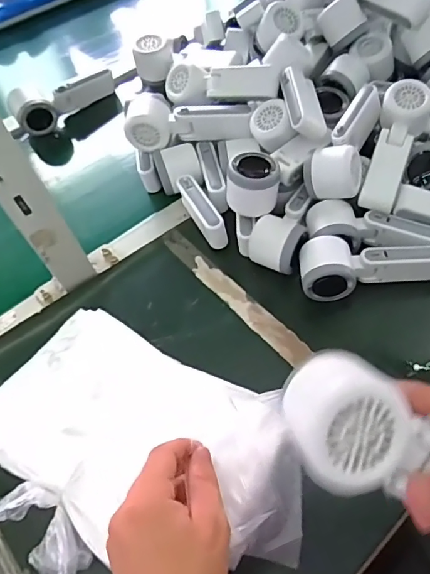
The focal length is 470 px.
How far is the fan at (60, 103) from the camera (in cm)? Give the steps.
Edges: (8, 110), (115, 86)
Actual span ≈ 17.4 cm
Span in the image = sqrt((115 - 8)^2 + (110 - 86)^2) = 110 px
Distance = focal length * actual span / span in the image = 470 * 17.4 / 110 = 74.3 cm
